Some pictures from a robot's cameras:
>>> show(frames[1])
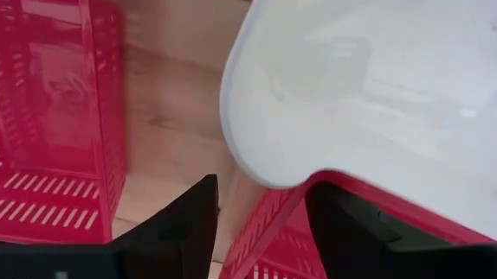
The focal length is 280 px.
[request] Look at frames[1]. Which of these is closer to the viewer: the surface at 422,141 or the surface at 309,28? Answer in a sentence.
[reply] Comparing the surface at 422,141 with the surface at 309,28, the nearer to the camera is the surface at 309,28.
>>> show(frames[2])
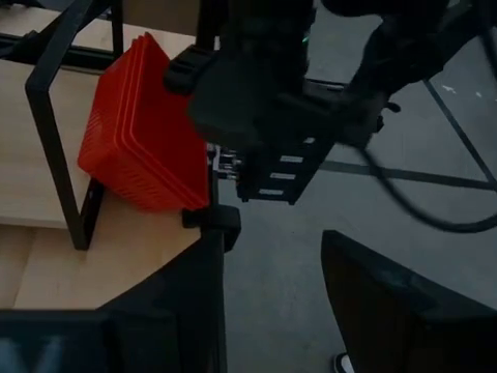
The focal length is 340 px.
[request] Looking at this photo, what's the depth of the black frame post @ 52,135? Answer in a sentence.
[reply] The range from the camera to the black frame post @ 52,135 is 19.6 cm.
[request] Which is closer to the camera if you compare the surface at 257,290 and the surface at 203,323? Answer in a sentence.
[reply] Checking the surface at 257,290 against the surface at 203,323, the one with less depth is the surface at 203,323.
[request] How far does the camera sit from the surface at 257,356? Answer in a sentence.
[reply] Along the camera's viewing axis, the surface at 257,356 is 105.8 cm out.
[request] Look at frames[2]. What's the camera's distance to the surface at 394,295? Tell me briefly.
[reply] The camera depth at the surface at 394,295 is 6.6 cm.
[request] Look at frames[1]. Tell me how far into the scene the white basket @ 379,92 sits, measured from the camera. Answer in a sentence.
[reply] The camera is separated from the white basket @ 379,92 by 17.7 cm.
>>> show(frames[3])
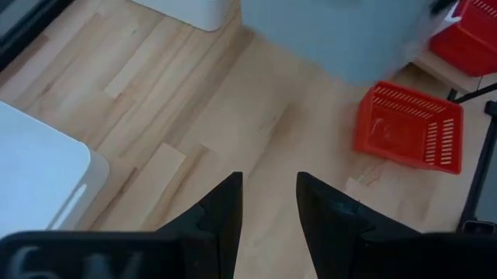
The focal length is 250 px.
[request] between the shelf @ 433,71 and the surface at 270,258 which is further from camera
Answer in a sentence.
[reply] As for the shelf @ 433,71 and the surface at 270,258, the farther away is the shelf @ 433,71.
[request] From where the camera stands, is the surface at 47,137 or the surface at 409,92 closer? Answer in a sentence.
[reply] Depth-wise, of the surface at 47,137 and the surface at 409,92, the nearer is the surface at 47,137.
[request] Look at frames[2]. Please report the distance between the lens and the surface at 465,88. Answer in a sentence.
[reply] Along the camera's viewing axis, the surface at 465,88 is 266.5 cm out.
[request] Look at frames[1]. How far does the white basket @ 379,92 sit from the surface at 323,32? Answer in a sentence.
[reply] distance from the surface at 323,32 to the white basket @ 379,92 is roughly 5.2 cm
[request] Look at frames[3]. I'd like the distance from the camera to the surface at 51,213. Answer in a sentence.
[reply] Along the camera's viewing axis, the surface at 51,213 is 26.3 cm out.
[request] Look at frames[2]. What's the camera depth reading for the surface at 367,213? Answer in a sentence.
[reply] Relative to the camera, the surface at 367,213 sits at a depth of 156.1 cm.
